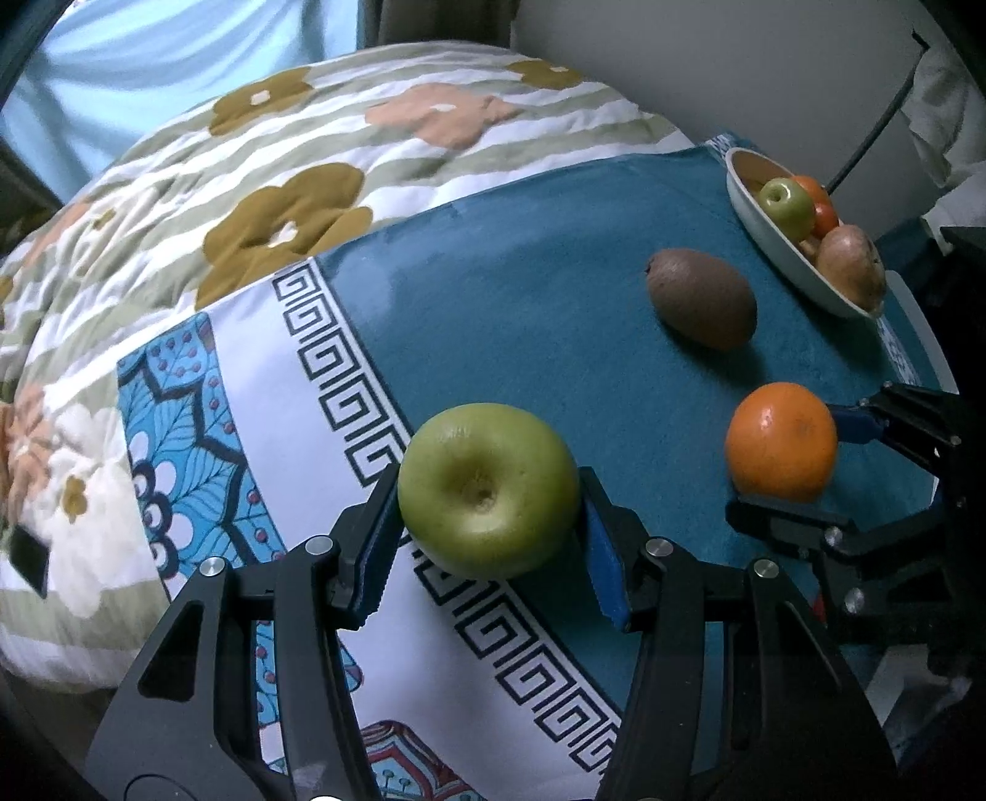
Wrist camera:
2 cm: is the green apple at (487, 482) wider than that?
Answer: yes
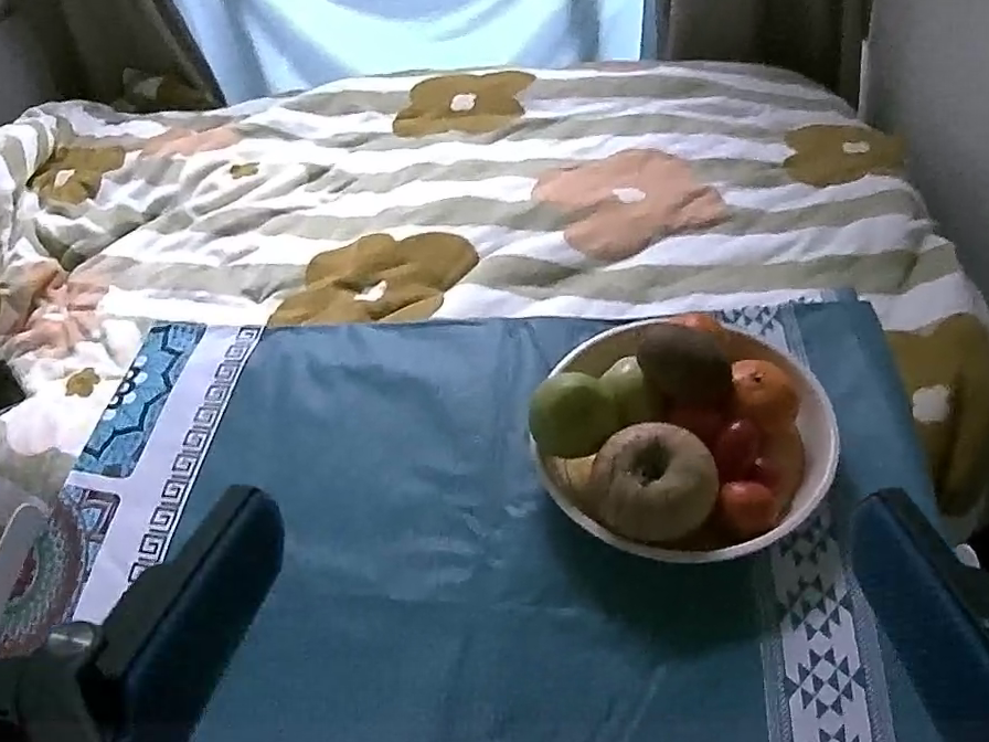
11 cm: is the kiwi at (684, 362) wider than that?
Answer: no
